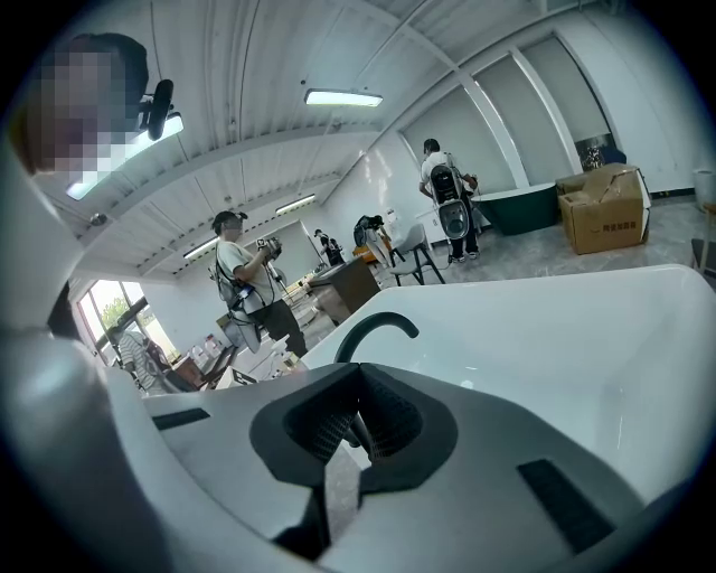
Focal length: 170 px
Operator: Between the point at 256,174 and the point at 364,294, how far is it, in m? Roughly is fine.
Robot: 2.8
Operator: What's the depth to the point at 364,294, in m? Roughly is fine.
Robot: 1.7
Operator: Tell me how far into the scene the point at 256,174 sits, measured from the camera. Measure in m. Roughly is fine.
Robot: 2.5
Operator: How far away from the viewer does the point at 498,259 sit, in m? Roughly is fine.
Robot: 1.6
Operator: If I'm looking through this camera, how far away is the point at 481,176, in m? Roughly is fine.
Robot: 2.2
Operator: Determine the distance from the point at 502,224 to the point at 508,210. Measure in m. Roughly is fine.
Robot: 0.2
